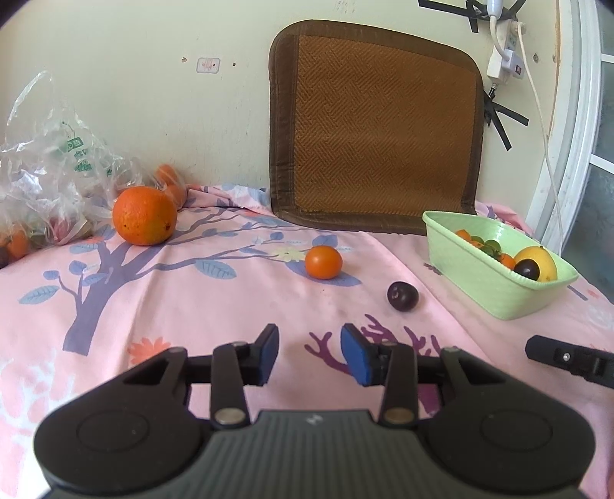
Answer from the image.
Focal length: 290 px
1. After rotating the image a quarter turn to the right, would the big orange @ x=144, y=212 sit below or above the small orange tomato @ x=322, y=260?
Above
2. Which vertical line of a 3x3 composition grid lies closer to the big orange @ x=144, y=212: right or left?
Left
